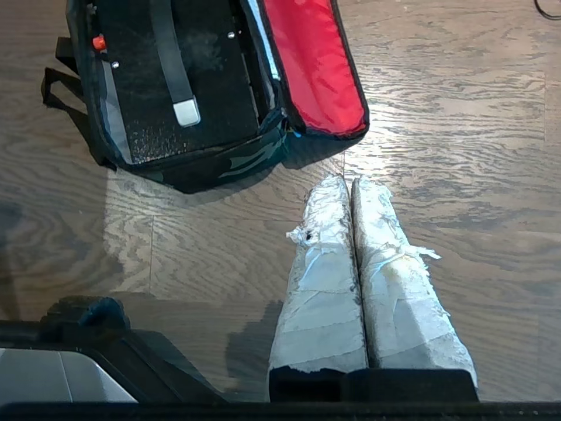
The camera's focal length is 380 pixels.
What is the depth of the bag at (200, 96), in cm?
50.8
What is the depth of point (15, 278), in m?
0.576
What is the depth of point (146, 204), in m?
0.579
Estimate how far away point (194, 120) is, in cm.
43.6
